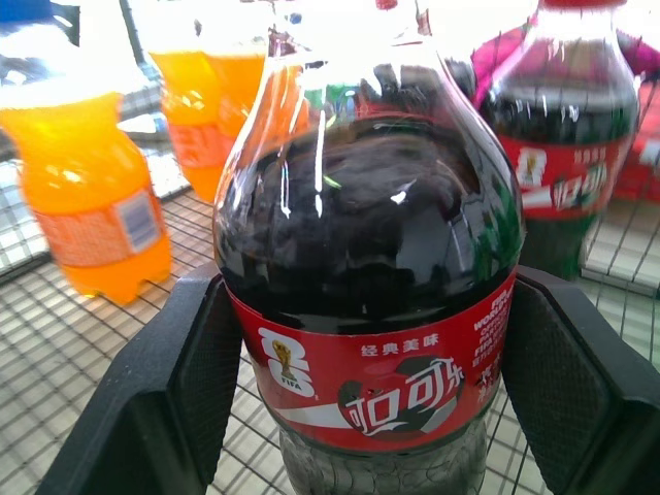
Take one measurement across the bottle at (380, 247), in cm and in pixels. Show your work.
Real size ≈ 5.2 cm
Endpoints: (215, 247), (520, 247)
Size in pixels = 520 - 215 = 305 px
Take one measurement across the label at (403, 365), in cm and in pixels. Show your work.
Real size ≈ 4.6 cm
Endpoints: (257, 377), (500, 358)
Size in pixels = √((500 - 257)² + (377 - 358)²) = 244 px
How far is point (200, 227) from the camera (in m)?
0.315
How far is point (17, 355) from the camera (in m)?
0.222
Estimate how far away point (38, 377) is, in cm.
20.8
